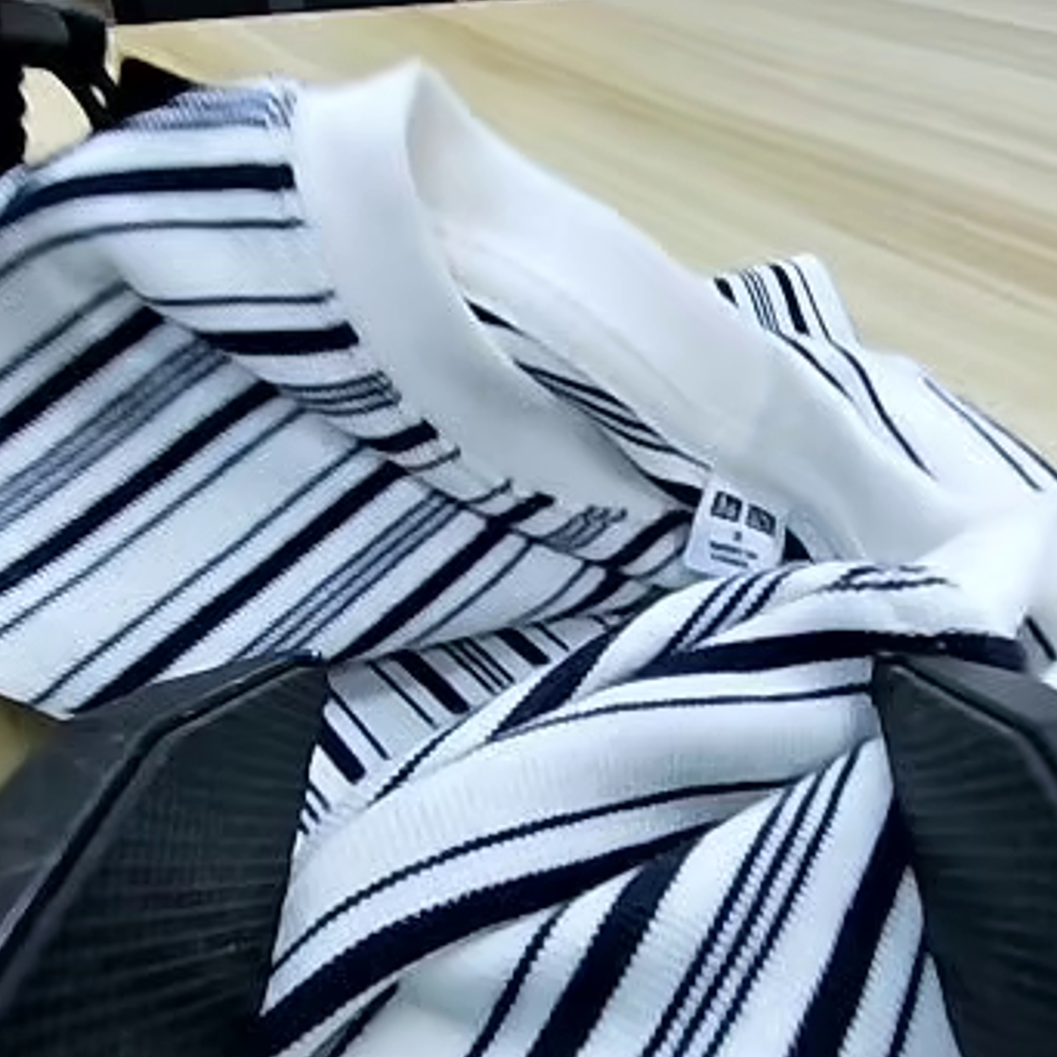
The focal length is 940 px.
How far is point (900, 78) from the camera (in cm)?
49.4
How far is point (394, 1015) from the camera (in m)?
0.089
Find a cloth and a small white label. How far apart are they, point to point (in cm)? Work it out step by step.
Cloth: at (298, 369), depth ≈ 13.2 cm
Small white label: at (737, 530), depth ≈ 13.6 cm
Offset across the image ≈ 6.6 cm
Depth offset = 13.6 - 13.2 = 0.4 cm
Straight-line distance = √(offset across the image² + depth offset²) = √(6.6² + 0.4²) = 6.6 cm
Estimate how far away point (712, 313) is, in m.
0.128
